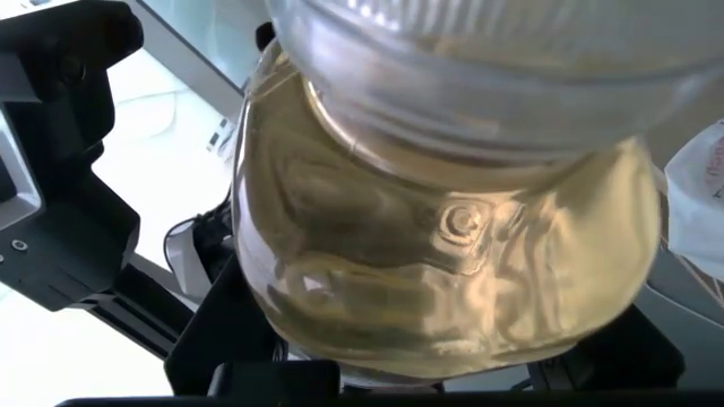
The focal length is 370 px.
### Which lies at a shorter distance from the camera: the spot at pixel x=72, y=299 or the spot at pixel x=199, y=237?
spot at pixel x=72, y=299

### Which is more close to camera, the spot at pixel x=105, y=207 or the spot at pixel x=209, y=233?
spot at pixel x=105, y=207

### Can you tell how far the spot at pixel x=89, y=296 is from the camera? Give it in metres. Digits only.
0.275

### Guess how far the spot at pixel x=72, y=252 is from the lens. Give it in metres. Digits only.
0.254

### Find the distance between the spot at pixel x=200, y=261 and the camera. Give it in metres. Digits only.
0.737

